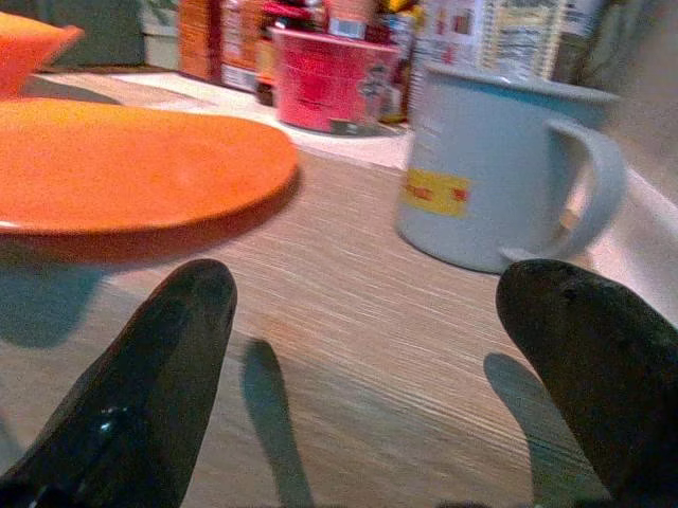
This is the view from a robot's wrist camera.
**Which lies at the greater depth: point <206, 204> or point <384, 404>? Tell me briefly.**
Given point <206, 204> and point <384, 404>, the farther one from the lens is point <206, 204>.

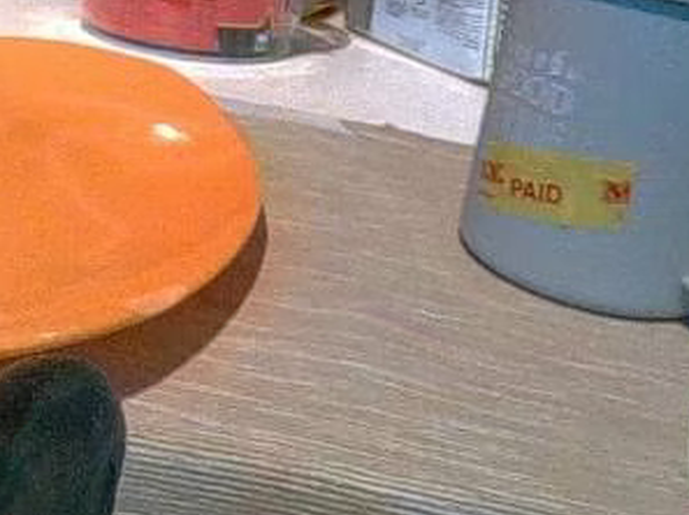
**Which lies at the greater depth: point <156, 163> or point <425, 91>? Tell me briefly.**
Given point <156, 163> and point <425, 91>, the farther one from the lens is point <425, 91>.

